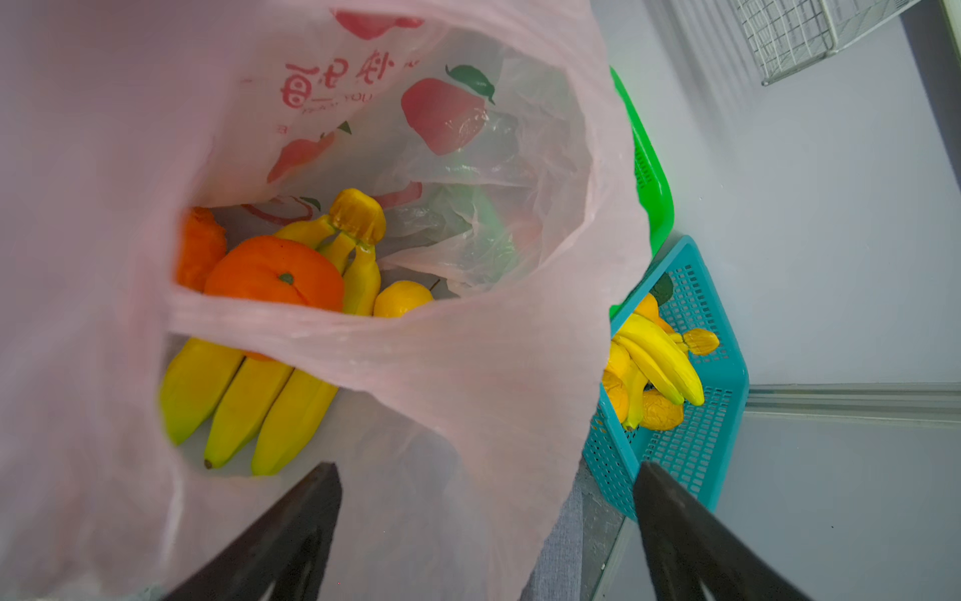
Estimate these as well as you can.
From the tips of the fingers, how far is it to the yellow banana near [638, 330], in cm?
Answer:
40.1 centimetres.
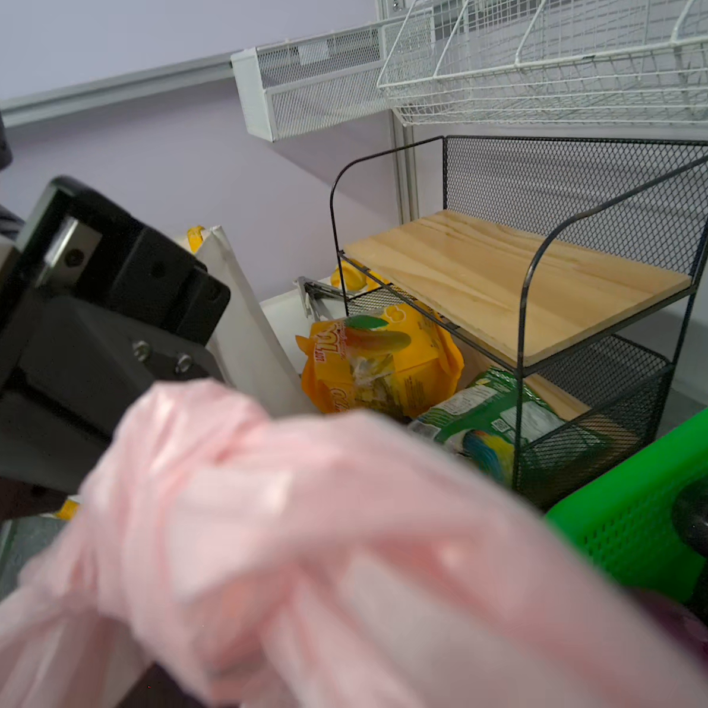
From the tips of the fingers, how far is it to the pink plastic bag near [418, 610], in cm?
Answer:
4.9 centimetres.
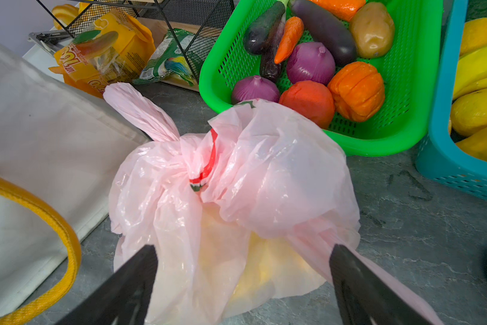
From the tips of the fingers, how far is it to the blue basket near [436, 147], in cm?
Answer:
19.1 centimetres.
